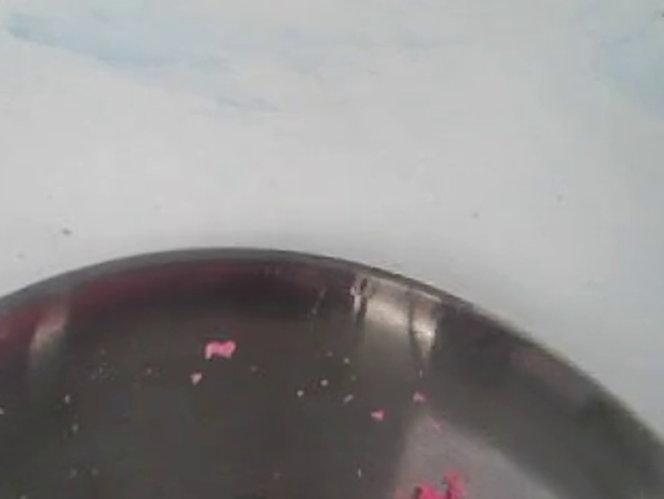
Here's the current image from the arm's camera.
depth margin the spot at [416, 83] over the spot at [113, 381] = 11.8 cm.
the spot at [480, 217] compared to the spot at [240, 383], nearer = The spot at [240, 383].
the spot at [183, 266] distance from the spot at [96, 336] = 2.7 cm.
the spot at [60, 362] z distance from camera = 22.8 cm.
